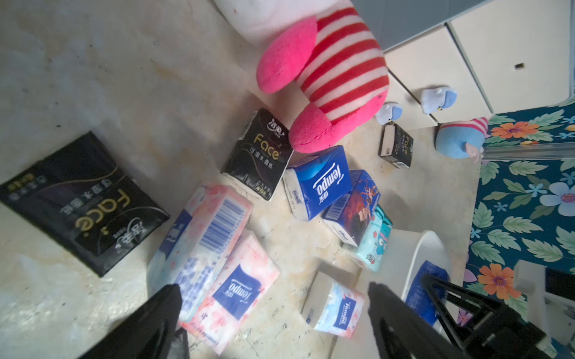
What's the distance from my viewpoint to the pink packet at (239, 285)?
approximately 15.4 cm
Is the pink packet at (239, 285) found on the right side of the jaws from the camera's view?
no
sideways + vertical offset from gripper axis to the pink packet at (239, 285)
left: 3.0 cm, then down: 4.9 cm
